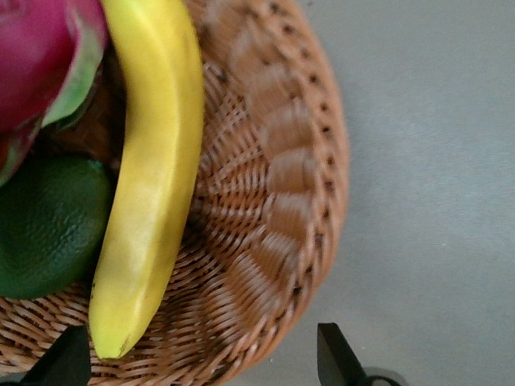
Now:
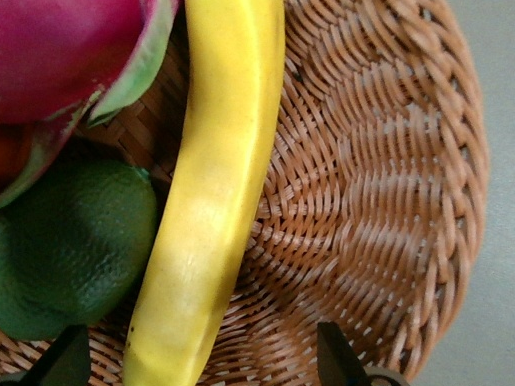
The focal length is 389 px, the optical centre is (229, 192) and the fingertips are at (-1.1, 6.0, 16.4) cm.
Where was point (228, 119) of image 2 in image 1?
[155, 119]
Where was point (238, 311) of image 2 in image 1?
[190, 274]
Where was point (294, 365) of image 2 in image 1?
[230, 310]
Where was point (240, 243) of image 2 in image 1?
[176, 214]
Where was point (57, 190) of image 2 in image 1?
[29, 181]
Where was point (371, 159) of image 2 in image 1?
[279, 143]
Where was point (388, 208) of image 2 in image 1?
[290, 181]
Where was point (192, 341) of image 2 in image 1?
[138, 291]
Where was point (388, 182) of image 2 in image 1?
[289, 161]
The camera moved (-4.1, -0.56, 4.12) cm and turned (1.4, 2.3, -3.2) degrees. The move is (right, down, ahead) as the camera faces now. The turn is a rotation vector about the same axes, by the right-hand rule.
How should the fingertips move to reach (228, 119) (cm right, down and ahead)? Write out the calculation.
Same point in image 1: (155, 119)
Lens distortion: small
Corrected for the turn = (155, 119) rotated by (-1.4, -2.3, 3.2) degrees = (143, 124)
Shift in x = 143 − 228 = -85 px
Pixels from centre = 143 − 229 = -86 px
Depth = (focal length × move right − pixels from centre × move ahead) ÷ shift = (389 × (-4.1) − (-86) × 4.12) ÷ (-85) = (-1594.9 − (-354.32)) ÷ (-85) = -1240.58 ÷ (-85) = 14.6 cm
Right of the camera = (x − centre x) × depth ÷ focal length = (228 − 229) × 14.6 ÷ 389 = 0.0 cm
Down from the camera = (y − centre y) × depth ÷ focal length = (119 − 192) × 14.6 ÷ 389 = -2.7 cm
Offset = (right, down, depth) − fingertips = (0.0, -2.7, 14.6) − (-1.1, 6.0, 16.4) = (1.1, -8.7, -1.8) cm
Is that point where the fingertips would close? no
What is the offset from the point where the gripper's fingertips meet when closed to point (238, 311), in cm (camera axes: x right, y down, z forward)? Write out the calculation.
Same point in image 1: (190, 274)
Lens distortion: small
Corrected for the turn = (190, 274) rotated by (-1.4, -2.3, 3.2) degrees = (169, 282)
Shift in x = 169 − 238 = -69 px
Pixels from centre = 169 − 229 = -60 px
Depth = (focal length × move right − pixels from centre × move ahead) ÷ shift = (389 × (-4.1) − (-60) × 4.12) ÷ (-69) = (-1594.9 − (-247.2)) ÷ (-69) = -1347.7 ÷ (-69) = 19.5 cm
Right of the camera = (x − centre x) × depth ÷ focal length = (238 − 229) × 19.5 ÷ 389 = 0.5 cm
Down from the camera = (y − centre y) × depth ÷ focal length = (311 − 192) × 19.5 ÷ 389 = 6.0 cm
Offset = (right, down, depth) − fingertips = (0.5, 6.0, 19.5) − (-1.1, 6.0, 16.4) = (1.6, 0.0, 3.1) cm
Is that point where the fingertips would close? no
